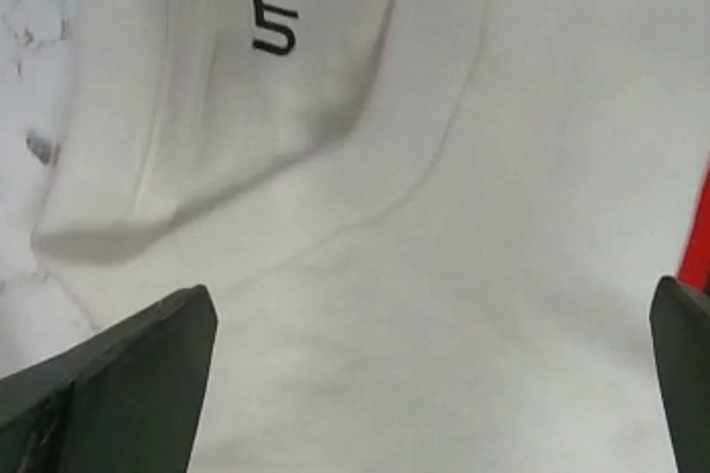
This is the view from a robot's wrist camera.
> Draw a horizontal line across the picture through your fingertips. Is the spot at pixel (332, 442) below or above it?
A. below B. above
A. below
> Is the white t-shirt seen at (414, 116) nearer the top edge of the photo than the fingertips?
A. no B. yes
B. yes
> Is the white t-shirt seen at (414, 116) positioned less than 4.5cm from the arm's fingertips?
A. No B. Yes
A. No
